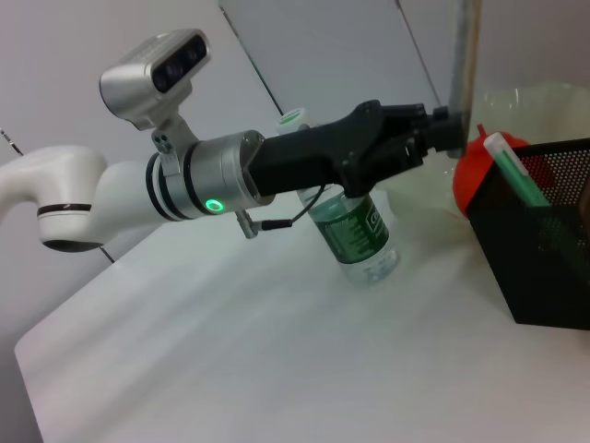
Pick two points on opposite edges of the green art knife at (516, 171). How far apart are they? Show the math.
True size ≈ 1.4 cm
Edge pixels: (506, 179), (524, 167)
Apparent size = sqrt((524 - 506)^2 + (179 - 167)^2) = 22 px
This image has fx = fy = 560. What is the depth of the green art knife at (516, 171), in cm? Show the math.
Depth = focal length * true size / apparent size = 560 * 1.4 / 22 = 35.6 cm
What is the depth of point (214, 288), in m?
0.691
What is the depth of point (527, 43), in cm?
55.6
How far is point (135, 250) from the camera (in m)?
0.924
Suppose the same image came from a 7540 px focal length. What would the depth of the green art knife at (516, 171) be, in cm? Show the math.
Depth = focal length * true size / apparent size = 7540 * 1.4 / 22 = 479.8 cm
